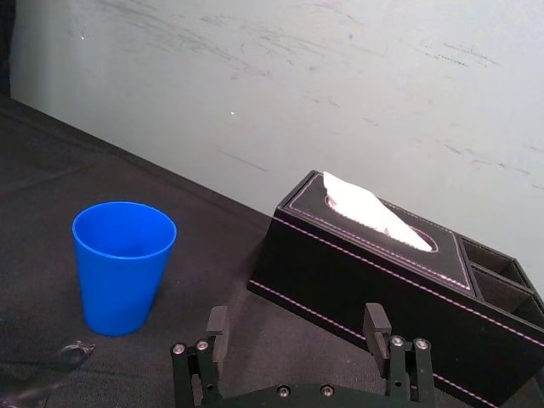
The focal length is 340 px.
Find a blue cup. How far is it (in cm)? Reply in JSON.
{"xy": [123, 266], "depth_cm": 19.8}
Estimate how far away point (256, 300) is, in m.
0.316
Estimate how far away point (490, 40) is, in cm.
51.2
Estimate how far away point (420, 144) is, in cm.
59.7
